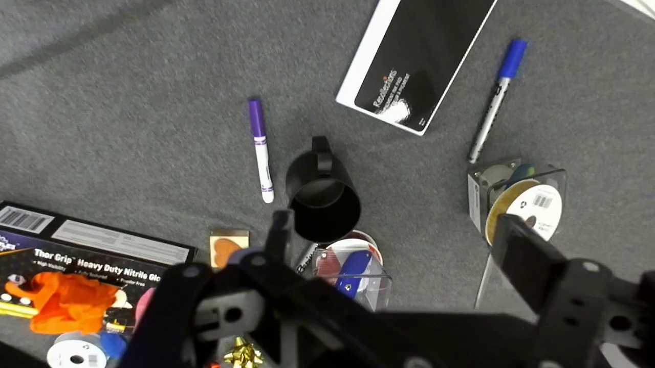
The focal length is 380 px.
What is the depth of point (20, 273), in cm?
46.3
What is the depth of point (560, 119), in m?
0.52
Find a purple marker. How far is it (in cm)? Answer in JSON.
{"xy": [253, 102], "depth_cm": 45.0}
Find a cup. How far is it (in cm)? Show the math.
Pixel: (324, 200)
Opposite edges: (301, 155), (338, 239)
Size in pixels = sqrt((338 - 301)^2 + (239 - 155)^2) = 92 px
Physical size: about 11.5 cm
Distance = focal length * physical size / size in pixels = 380 * 11.5 / 92 = 47.5 cm
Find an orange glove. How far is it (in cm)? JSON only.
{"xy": [71, 298], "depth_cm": 43.0}
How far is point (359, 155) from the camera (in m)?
0.51
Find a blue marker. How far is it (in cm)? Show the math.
Pixel: (519, 44)
Opposite edges: (471, 163), (521, 39)
Size in pixels = sqrt((521 - 471)^2 + (163 - 39)^2) = 134 px
Physical size: about 16.3 cm
Distance = focal length * physical size / size in pixels = 380 * 16.3 / 134 = 46.2 cm
